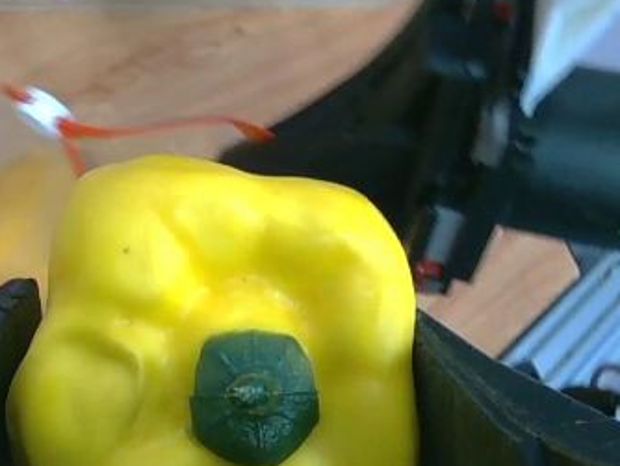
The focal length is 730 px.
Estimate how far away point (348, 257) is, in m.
0.116
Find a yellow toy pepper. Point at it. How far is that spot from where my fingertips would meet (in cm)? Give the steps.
Where the fingertips would meet: pixel (212, 306), depth ≈ 14.9 cm
Yellow toy pepper: pixel (210, 405), depth ≈ 10.6 cm
Ahead = object depth - fingertip depth = 10.6 - 14.9 = -4.3 cm
Right of the fingertips ≈ 0.0 cm
Down from the fingertips ≈ 0.9 cm
Total distance = sqrt(ahead^2 + right^2 + down^2) = sqrt((-4.3)^2 + 0.0^2 + 0.9^2) = 4.4 cm
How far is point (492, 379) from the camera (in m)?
0.099
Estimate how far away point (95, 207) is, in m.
0.119
